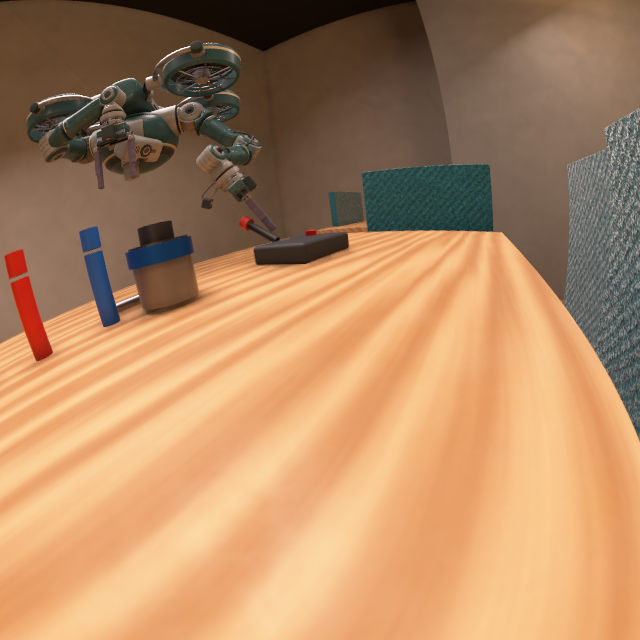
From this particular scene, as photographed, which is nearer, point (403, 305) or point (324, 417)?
point (324, 417)

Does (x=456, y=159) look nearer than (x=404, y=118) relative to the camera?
Yes

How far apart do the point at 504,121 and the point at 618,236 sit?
2.53m

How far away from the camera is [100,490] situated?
3.27 inches

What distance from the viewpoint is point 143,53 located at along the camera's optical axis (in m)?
1.81

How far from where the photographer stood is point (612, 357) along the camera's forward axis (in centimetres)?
28.5

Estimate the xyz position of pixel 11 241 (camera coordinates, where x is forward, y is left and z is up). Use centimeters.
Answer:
(131.5, 251.9, 64.1)

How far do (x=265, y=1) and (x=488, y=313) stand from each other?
14.891 ft

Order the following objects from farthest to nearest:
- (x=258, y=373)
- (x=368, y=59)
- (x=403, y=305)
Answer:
(x=368, y=59)
(x=403, y=305)
(x=258, y=373)

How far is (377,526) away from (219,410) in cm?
9.8

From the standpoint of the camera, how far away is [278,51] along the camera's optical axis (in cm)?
323.9

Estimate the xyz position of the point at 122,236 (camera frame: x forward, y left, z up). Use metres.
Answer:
(2.286, 1.933, 0.817)

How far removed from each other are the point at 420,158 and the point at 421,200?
2813mm

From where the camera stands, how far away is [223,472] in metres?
0.10

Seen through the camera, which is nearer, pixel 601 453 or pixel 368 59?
pixel 601 453

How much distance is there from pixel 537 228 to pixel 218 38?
15.590ft

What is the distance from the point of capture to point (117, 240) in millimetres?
2246

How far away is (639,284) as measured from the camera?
0.699ft

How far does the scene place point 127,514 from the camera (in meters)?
0.07

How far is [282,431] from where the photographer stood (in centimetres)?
12.0

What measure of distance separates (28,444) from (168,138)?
3.014 ft

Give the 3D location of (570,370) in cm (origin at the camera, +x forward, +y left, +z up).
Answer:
(11.9, -14.3, -2.9)

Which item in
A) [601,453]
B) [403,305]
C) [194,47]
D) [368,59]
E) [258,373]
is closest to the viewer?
[601,453]
